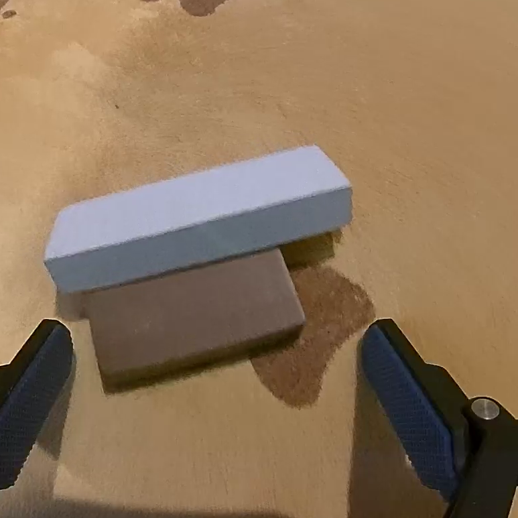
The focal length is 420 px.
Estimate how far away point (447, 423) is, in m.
0.066
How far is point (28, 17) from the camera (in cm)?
21.2
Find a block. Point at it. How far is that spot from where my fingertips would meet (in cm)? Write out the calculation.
Where the fingertips would meet: pixel (223, 325), depth: about 12.9 cm
Block: pixel (264, 202), depth: about 11.4 cm
Forward = object depth - fingertip depth = 11.4 - 12.9 = -1.5 cm
Right of the fingertips: about 1.1 cm
Down from the fingertips: about -3.9 cm
Straight-line distance = sqrt(forward^2 + right^2 + down^2) = sqrt((-1.5)^2 + 1.1^2 + (-3.9)^2) = 4.3 cm
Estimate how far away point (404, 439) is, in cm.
8.1
